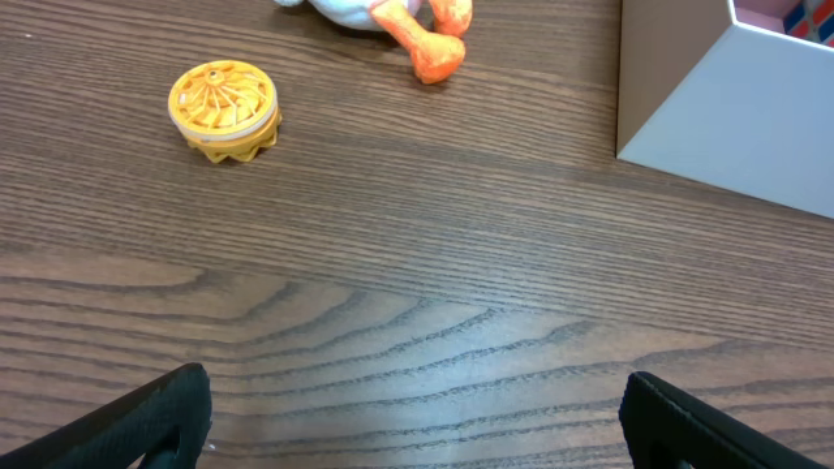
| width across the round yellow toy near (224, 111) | 0.05 m |
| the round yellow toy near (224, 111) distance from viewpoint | 0.20 m |
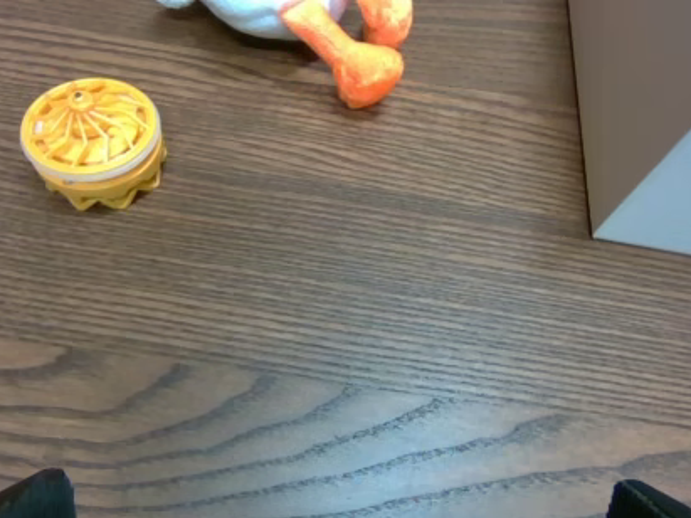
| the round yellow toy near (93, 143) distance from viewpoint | 0.20 m |
